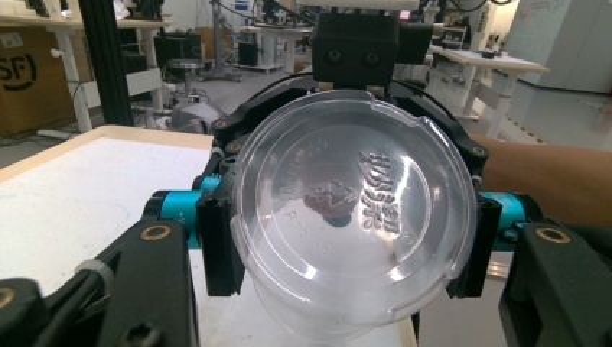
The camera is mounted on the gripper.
Find the distance between the spot at x=442, y=249 and the camera.
It's about 3.0 inches away.
Of the spot at x=554, y=71 and the spot at x=127, y=153, which has the smaller depth?
The spot at x=127, y=153 is closer to the camera.
Does the spot at x=42, y=91 appear closer to the camera than the spot at x=98, y=44 in this picture?
No
Estimate how far from the lens the spot at x=550, y=126 is.
Its depth is about 122.2 inches.
Depth to the spot at x=337, y=256, please.
Roughly 3.1 inches.
Distance between the spot at x=42, y=91 and the spot at x=550, y=126 please
approx 168.8 inches
How far is the spot at x=98, y=44 away from the spot at x=337, y=256?
Close to 55.2 inches.
